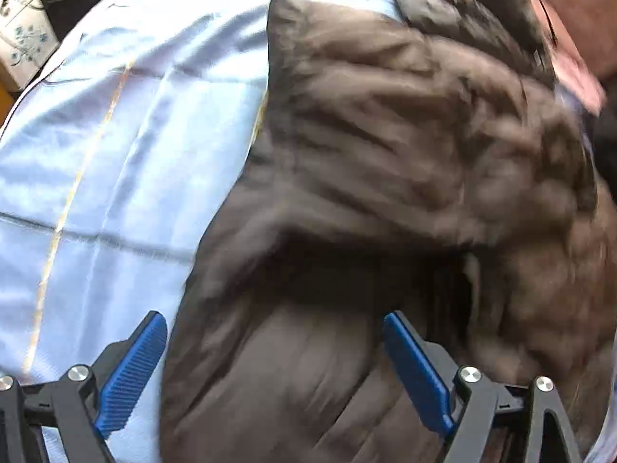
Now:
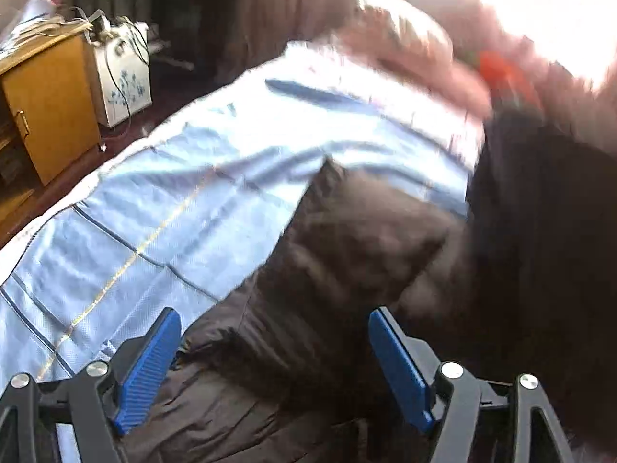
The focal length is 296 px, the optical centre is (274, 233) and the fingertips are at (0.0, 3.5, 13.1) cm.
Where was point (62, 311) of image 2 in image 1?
[7, 355]
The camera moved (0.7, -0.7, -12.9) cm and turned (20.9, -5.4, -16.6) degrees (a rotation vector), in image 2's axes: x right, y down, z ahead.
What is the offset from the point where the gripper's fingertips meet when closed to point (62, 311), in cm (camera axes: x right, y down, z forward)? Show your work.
Match in image 1: (7, 355)
Lens distortion: too large to triangulate
Depth ≈ 25.1 cm
Right of the camera ≈ -23.0 cm
Down from the camera ≈ 8.5 cm
Offset = (right, down, depth) - fingertips = (-23.0, 8.5, 25.1) - (0.0, 3.5, 13.1) = (-23.0, 5.0, 12.0) cm
Between the fingers? no
